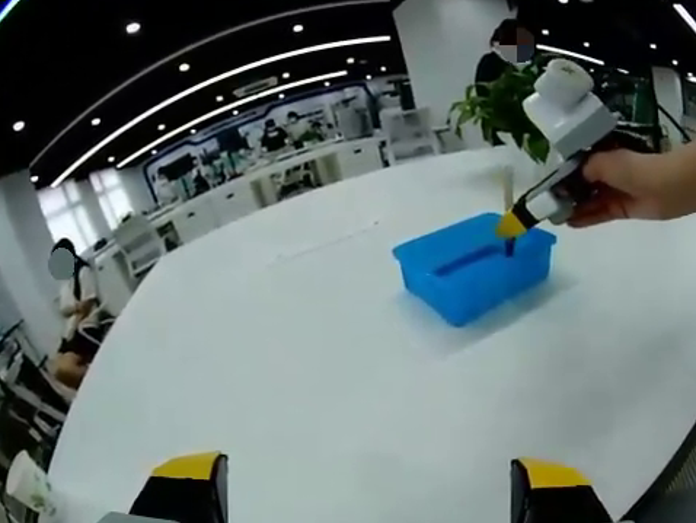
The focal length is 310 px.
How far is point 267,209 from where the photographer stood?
1060mm

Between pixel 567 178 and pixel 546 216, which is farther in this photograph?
pixel 546 216

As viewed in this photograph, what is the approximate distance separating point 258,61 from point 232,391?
4.875m

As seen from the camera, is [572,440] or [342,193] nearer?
[572,440]

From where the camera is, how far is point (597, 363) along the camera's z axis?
0.193m

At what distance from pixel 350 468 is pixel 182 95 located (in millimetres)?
5245

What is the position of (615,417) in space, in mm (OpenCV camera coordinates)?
(203, 109, 144)

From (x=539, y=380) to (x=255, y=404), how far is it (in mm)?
265

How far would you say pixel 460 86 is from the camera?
272.6 centimetres

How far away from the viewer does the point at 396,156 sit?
2.746 metres

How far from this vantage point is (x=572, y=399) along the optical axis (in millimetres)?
175

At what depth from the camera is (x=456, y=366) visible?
24.8 cm

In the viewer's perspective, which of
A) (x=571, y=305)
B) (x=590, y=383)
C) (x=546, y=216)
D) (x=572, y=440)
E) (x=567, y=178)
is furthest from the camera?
(x=571, y=305)

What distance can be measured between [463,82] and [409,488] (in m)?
3.430

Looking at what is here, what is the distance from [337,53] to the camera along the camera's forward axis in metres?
4.592

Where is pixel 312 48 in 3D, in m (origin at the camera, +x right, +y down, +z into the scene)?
(-0.612, -3.327, 3.918)

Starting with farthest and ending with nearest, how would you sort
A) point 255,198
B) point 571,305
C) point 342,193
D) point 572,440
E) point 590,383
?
point 255,198 → point 342,193 → point 571,305 → point 590,383 → point 572,440

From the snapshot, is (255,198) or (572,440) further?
(255,198)

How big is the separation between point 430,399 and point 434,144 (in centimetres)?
287.2

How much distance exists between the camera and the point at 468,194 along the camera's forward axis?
25.81 inches

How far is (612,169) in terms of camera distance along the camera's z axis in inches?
6.70

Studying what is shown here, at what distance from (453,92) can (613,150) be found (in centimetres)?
334.8

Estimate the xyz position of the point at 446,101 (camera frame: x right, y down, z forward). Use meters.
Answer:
(1.046, -1.854, 3.019)
